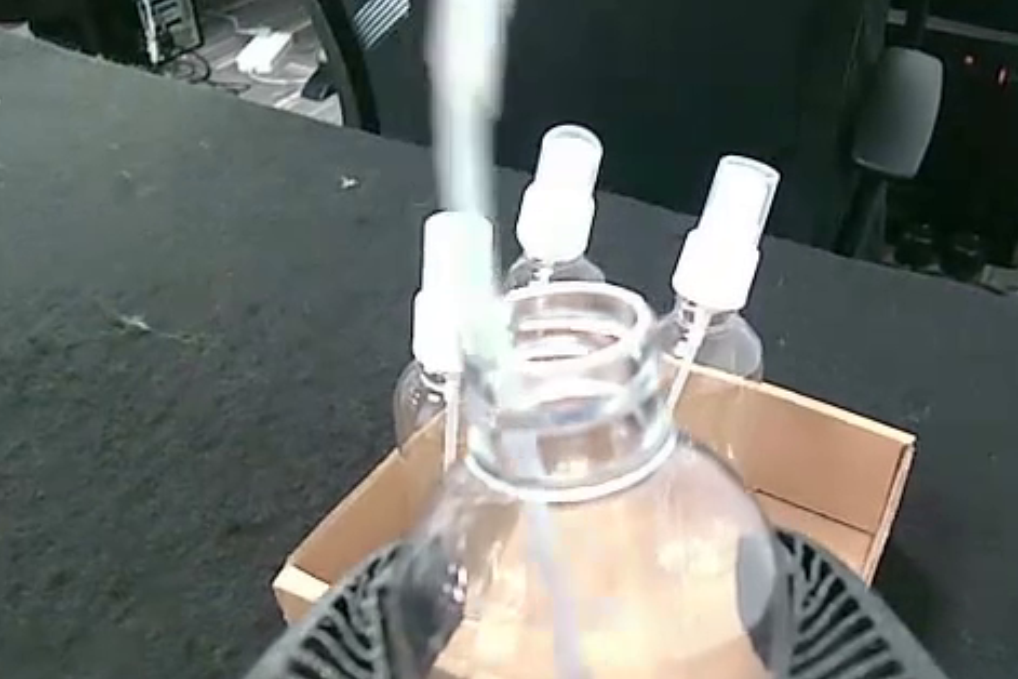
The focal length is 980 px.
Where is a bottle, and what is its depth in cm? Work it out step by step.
Position in the image: (586, 606)
Edges: (392, 595), (787, 595)
Span in the image = 787 - 392 = 395 px
Physical span ≈ 4.4 cm
Depth = focal length · physical span / span in the image = 980 · 4.4 / 395 = 10.9 cm
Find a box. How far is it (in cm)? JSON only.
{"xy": [822, 470], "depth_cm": 36.0}
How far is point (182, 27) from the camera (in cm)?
209.7
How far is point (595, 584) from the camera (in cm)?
10.4
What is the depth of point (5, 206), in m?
0.486
